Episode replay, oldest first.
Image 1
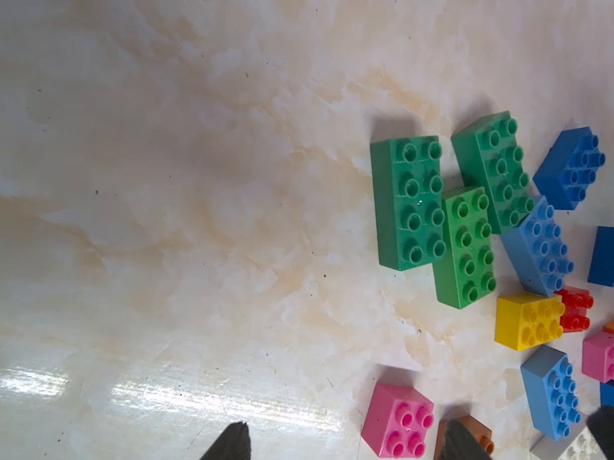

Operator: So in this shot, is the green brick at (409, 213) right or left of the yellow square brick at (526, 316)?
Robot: left
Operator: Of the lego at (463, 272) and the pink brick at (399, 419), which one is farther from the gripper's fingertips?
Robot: lego
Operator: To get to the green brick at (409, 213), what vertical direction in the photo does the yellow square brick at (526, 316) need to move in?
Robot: up
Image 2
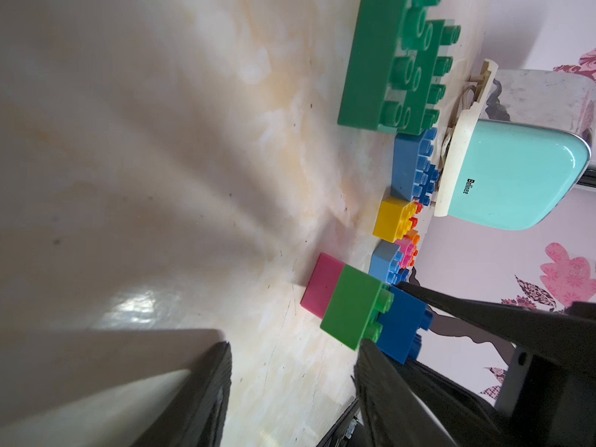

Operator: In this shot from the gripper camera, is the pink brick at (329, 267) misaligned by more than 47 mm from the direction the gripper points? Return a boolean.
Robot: false
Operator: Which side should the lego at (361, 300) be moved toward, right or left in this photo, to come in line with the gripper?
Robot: left
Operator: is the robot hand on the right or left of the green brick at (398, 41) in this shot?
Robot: left
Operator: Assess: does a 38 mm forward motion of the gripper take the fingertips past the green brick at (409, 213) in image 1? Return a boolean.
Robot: false
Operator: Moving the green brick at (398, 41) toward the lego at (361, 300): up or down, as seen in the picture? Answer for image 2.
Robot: down
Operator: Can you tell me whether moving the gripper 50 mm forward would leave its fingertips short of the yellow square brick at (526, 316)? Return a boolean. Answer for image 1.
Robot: true
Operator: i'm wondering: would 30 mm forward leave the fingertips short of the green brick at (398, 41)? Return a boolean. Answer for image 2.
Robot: true
